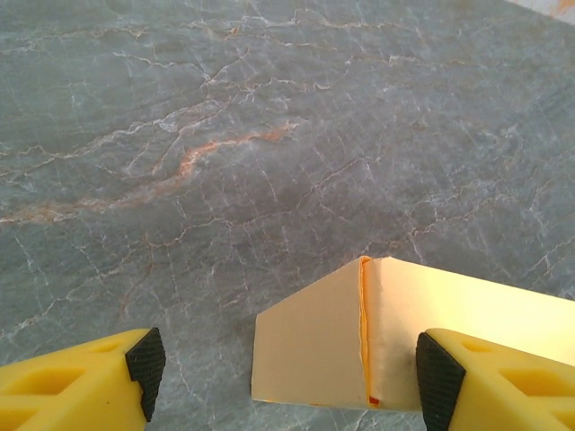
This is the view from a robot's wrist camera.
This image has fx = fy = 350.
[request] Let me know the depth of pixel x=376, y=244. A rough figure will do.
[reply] Roughly 23 cm from the viewpoint.
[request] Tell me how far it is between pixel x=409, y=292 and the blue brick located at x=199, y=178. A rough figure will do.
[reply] I don't see any blue brick in this image.
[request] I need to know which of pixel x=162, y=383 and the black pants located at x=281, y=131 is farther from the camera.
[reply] I can't find the black pants in this picture.
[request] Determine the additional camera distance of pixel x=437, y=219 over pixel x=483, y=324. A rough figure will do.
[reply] Just about 15 cm.
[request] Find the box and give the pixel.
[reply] x=314, y=346
